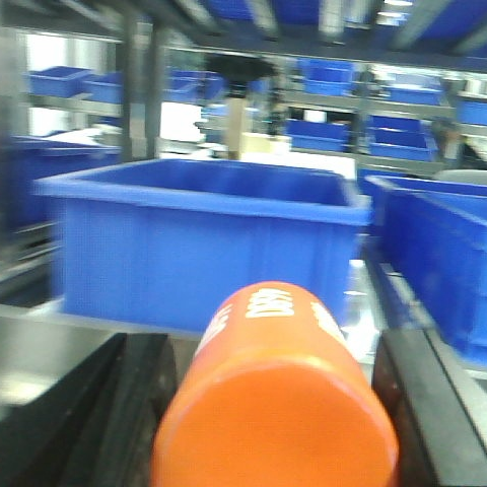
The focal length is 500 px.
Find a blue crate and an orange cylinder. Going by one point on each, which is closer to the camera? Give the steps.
Blue crate: pixel (193, 230), depth ≈ 51.9 cm
Orange cylinder: pixel (274, 408), depth ≈ 8.4 cm
Depths: 8.4 < 51.9
Answer: orange cylinder
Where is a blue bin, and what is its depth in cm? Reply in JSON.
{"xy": [45, 154], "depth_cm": 122.3}
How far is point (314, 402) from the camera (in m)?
0.083
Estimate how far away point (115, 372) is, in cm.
9.5
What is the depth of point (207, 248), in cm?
52.6
